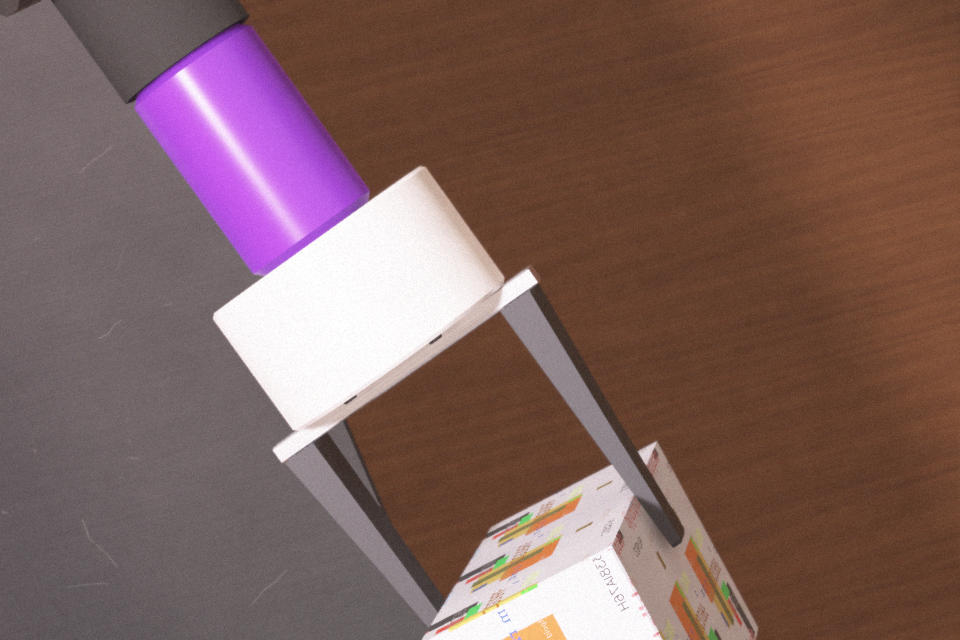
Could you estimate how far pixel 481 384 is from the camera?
2.22m

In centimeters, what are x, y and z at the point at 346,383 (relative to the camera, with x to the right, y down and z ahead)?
(-4.2, 2.0, 107.8)

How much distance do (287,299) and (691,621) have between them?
163 millimetres

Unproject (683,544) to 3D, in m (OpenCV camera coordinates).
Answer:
(0.068, 0.075, 1.145)

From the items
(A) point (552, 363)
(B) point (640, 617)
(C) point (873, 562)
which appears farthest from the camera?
(C) point (873, 562)

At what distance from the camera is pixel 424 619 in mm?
1118

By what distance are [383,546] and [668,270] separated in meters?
1.18

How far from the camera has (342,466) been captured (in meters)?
1.13

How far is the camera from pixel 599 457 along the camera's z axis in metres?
2.18

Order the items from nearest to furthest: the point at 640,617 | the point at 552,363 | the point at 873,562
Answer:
the point at 640,617 → the point at 552,363 → the point at 873,562

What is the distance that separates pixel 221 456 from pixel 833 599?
88.1cm

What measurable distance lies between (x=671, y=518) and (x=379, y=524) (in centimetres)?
9.5

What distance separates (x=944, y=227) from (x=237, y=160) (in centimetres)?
128.8

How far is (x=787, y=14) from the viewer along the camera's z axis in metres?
2.44

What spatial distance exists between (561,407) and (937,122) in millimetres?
368

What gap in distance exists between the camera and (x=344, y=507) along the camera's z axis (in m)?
1.11

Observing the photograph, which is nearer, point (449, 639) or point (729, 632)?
point (449, 639)

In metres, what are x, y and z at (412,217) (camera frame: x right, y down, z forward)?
(-0.021, -0.032, 1.085)

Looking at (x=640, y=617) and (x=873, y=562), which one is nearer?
(x=640, y=617)

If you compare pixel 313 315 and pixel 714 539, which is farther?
pixel 714 539

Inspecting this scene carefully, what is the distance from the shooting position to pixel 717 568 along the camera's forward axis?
118.6 cm

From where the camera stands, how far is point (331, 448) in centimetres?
112.7

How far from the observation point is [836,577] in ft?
7.00
